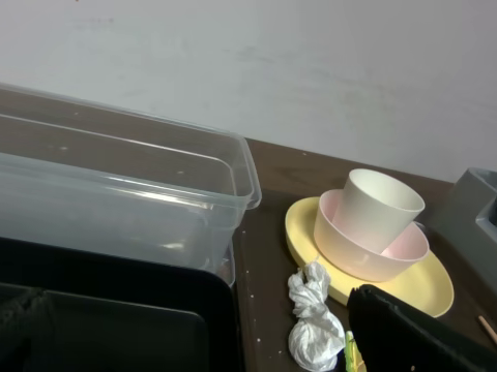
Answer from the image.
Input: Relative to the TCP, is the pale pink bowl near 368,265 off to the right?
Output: Yes
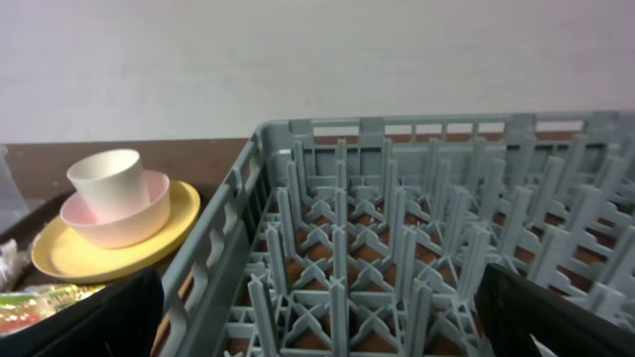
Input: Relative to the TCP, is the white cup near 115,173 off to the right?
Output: No
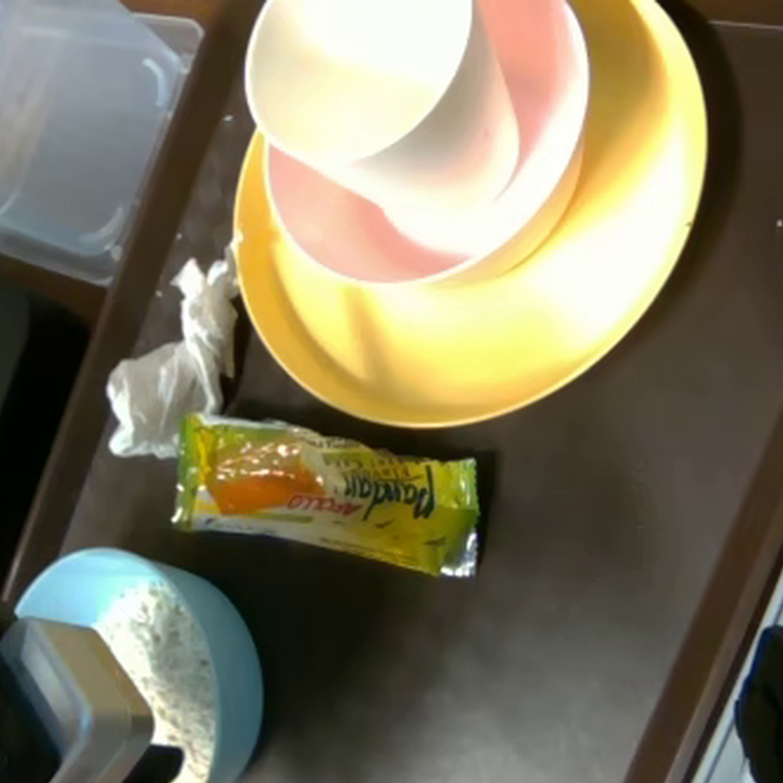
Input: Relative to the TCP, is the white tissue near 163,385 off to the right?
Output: No
